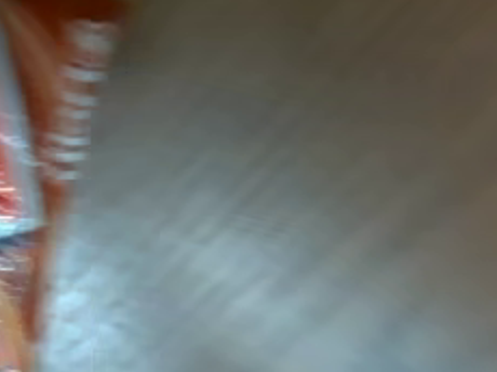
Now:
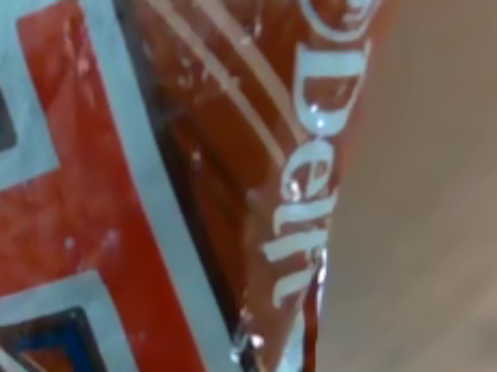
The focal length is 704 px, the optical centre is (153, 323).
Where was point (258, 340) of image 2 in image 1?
moved
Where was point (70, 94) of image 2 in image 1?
moved
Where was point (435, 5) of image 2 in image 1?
out of view
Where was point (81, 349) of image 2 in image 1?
moved
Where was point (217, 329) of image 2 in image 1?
moved
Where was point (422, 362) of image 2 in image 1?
[473, 205]
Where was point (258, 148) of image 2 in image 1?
moved
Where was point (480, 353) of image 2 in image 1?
out of view
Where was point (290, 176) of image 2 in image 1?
moved
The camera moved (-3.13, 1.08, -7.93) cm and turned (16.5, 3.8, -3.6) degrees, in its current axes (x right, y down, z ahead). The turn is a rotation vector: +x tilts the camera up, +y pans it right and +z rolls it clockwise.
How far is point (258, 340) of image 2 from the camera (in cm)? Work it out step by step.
In image 1: it moved, so can't triangulate
Estimated depth ≈ 7.1 cm
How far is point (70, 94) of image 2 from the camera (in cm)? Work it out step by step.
In image 1: it moved, so can't triangulate
Estimated depth ≈ 6.8 cm
